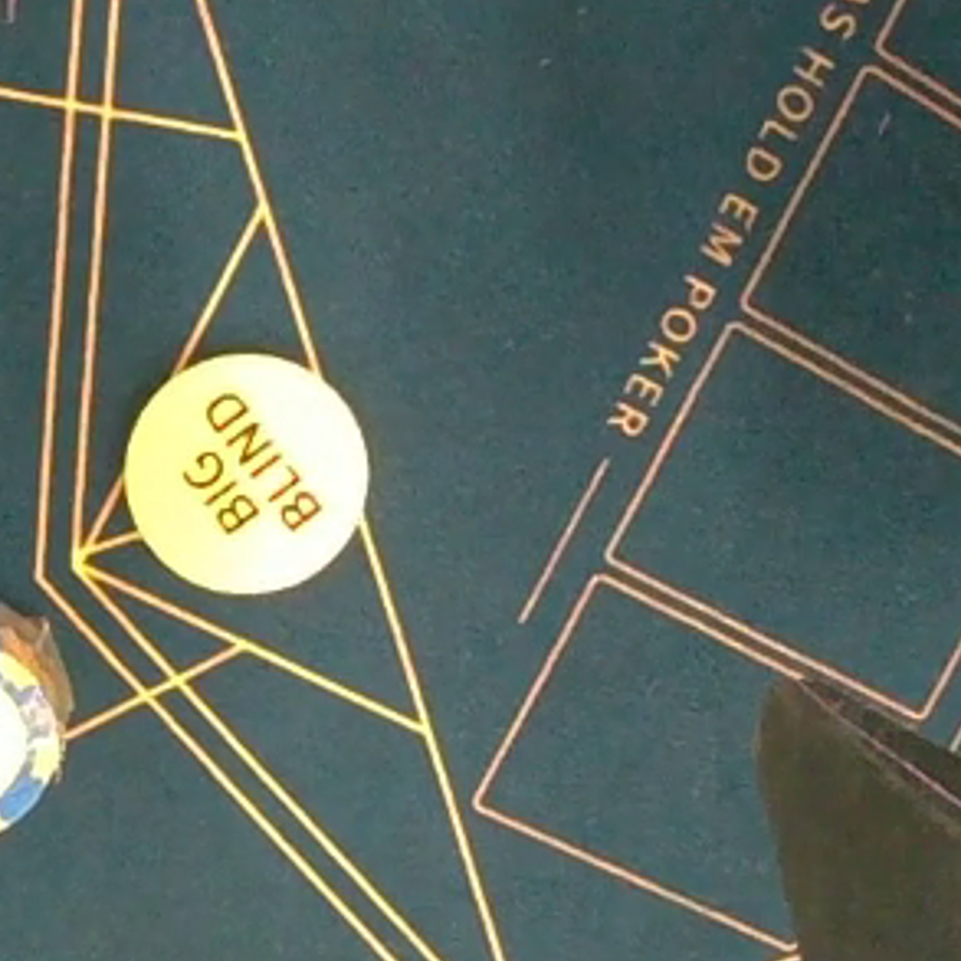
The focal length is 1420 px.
(1) If this image were projected onto a see-through screen, is the yellow-orange disc on the left or right for viewers behind the screen?
Solution: right
(2) Could the gripper sweep through the whole left half of the photo and hit the yellow-orange disc?
Solution: yes
